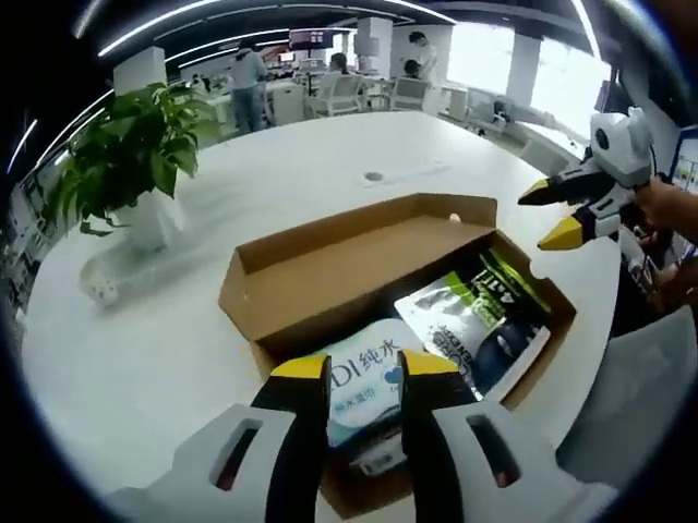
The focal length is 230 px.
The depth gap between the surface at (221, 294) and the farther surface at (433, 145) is 52.6 centimetres.
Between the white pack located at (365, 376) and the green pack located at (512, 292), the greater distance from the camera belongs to the green pack.
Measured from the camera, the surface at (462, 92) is 304.8 centimetres away.
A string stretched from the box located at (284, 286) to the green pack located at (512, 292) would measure 24.9 centimetres.
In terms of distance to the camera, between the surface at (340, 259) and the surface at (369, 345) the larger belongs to the surface at (340, 259).
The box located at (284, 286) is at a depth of 23.1 centimetres.
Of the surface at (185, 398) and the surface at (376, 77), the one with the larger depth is the surface at (376, 77).
